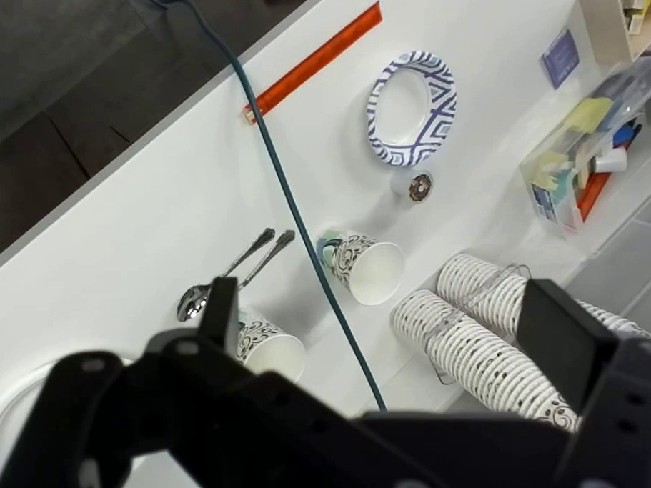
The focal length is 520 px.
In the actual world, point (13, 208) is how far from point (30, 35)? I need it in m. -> 0.661 m
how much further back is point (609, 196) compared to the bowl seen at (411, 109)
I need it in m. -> 0.245 m
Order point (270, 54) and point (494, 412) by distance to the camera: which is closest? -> point (270, 54)
